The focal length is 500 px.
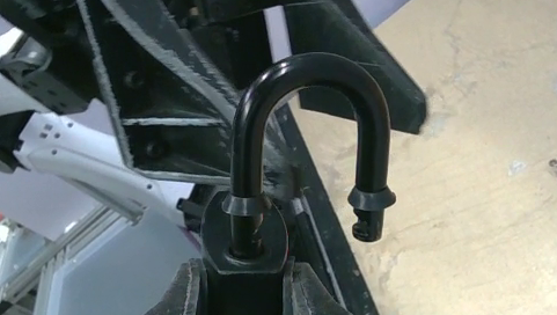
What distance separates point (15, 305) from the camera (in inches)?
46.47

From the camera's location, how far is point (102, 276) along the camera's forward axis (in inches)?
33.62

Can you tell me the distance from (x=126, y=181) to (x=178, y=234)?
273mm

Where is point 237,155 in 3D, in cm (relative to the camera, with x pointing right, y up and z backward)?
(-1.0, 0.0, -12.4)

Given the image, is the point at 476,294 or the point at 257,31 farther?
the point at 476,294

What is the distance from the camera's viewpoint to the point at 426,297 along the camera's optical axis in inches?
18.15

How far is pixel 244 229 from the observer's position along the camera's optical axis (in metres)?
0.129

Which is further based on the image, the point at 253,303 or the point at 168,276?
the point at 168,276

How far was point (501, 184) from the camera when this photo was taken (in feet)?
1.555

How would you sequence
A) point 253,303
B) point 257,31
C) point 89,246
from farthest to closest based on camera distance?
point 89,246 > point 257,31 > point 253,303

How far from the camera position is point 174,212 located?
51.7 centimetres

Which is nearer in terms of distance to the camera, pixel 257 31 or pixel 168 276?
pixel 257 31

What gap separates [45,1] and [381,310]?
1.277 feet

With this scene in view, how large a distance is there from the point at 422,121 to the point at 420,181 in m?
0.355

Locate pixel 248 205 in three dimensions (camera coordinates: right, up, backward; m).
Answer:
(-0.008, -0.012, -0.127)

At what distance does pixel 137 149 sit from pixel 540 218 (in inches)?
14.48

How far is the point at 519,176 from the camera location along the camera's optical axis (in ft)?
1.534

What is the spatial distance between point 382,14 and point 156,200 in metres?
0.458

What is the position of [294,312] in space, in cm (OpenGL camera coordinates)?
(0.3, -2.8, -9.1)

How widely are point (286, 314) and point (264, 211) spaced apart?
43 millimetres

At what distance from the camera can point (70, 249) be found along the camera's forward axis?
39.14 inches

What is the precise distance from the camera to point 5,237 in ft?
4.591

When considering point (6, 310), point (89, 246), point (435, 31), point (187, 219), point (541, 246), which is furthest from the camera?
point (6, 310)
